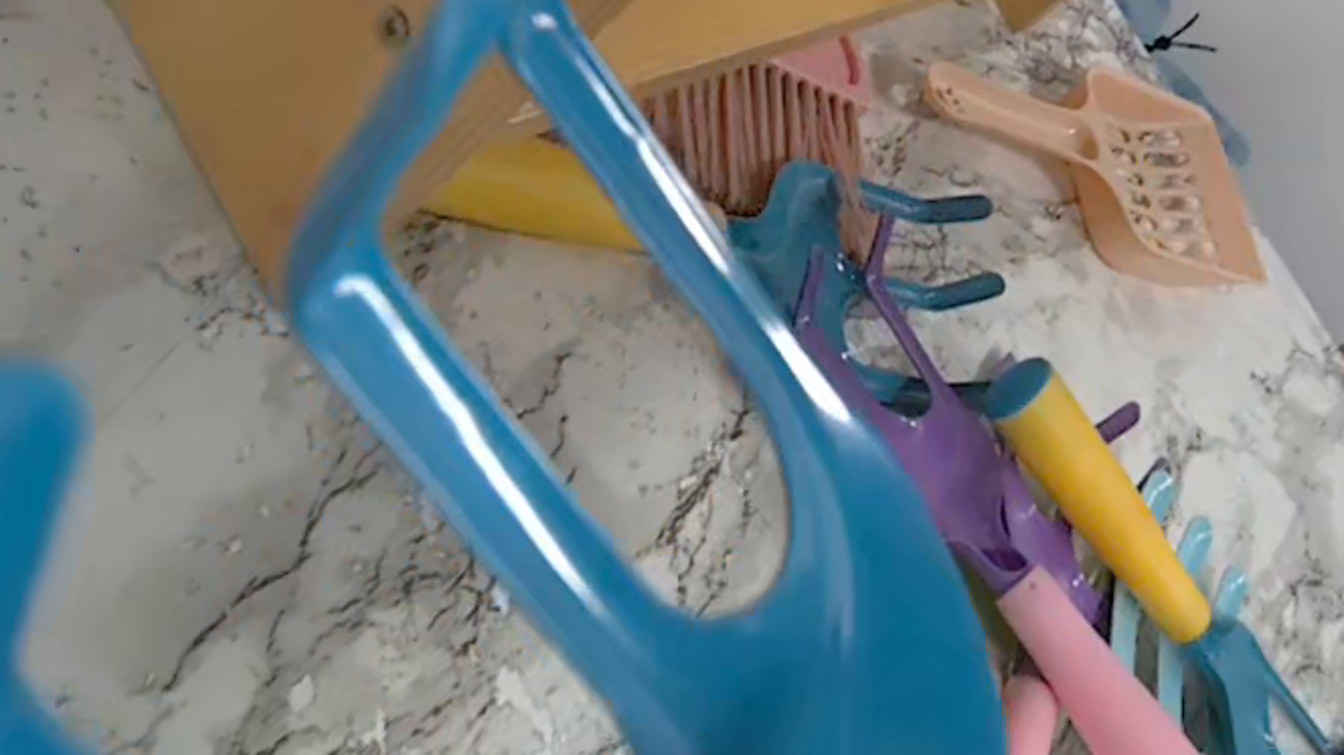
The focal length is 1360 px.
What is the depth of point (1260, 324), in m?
0.63
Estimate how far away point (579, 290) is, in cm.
36.9
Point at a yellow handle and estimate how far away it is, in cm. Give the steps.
Location: (1057, 448)
Endpoints: (1005, 375), (1205, 632)
Span in the image = √((1205 − 1005)² + (632 − 375)²) = 326 px
Real span ≈ 10.8 cm
Depth = focal length × real span / span in the image = 1360 × 10.8 / 326 = 45.1 cm
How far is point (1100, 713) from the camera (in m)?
0.39
